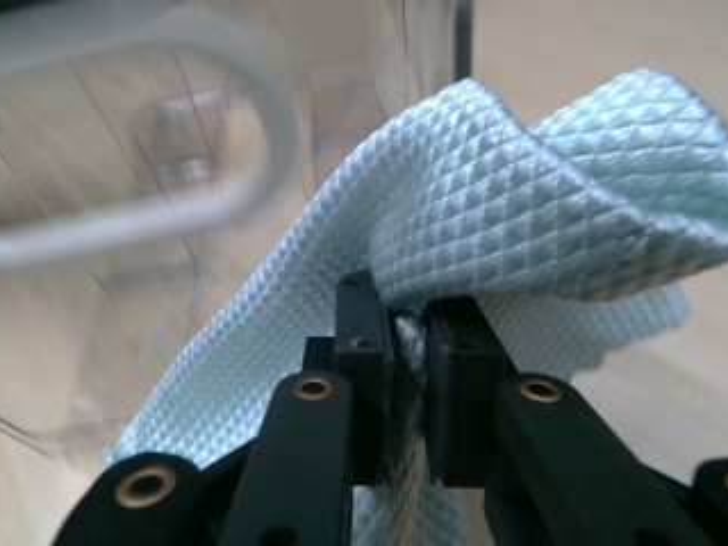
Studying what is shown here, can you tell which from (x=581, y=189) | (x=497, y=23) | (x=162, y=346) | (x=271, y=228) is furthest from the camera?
(x=497, y=23)

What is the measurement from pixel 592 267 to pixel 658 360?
0.385 feet

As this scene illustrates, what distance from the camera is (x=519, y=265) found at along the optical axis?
77mm

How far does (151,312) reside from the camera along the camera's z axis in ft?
0.691

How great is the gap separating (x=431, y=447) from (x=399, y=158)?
0.050m

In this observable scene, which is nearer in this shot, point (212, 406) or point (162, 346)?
point (212, 406)

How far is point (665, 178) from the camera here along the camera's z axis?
0.076 m

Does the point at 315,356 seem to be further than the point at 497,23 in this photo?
No

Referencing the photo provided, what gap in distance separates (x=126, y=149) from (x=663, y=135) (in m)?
0.305

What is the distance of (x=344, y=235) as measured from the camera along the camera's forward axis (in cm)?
10.0

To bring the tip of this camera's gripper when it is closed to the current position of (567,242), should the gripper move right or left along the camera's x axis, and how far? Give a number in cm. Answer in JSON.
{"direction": "right", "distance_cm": 2.5}

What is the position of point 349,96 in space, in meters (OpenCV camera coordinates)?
(-0.009, -0.109, 0.306)

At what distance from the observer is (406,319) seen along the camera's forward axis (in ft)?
0.301

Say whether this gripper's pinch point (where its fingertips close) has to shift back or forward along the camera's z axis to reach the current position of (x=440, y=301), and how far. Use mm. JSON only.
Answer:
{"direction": "back", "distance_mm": 23}

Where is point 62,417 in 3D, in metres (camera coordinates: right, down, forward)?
(-0.114, 0.055, 0.182)

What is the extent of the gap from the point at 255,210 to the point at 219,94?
0.440 feet

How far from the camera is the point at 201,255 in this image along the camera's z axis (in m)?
0.230

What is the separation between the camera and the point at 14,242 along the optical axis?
0.257m

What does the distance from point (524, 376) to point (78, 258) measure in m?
0.238

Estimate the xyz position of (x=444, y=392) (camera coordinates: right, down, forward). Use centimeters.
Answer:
(1.2, 1.8, 7.4)

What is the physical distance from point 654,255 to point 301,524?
0.195 feet

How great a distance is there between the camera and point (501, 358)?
7.3 centimetres

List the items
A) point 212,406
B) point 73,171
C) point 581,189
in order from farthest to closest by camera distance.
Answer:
1. point 73,171
2. point 212,406
3. point 581,189

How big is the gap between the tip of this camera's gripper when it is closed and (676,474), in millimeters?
104

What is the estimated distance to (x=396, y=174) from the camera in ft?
0.297

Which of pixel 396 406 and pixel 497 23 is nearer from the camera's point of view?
pixel 396 406

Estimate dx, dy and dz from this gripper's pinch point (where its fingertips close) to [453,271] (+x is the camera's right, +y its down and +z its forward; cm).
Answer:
(1.0, -0.7, -2.9)
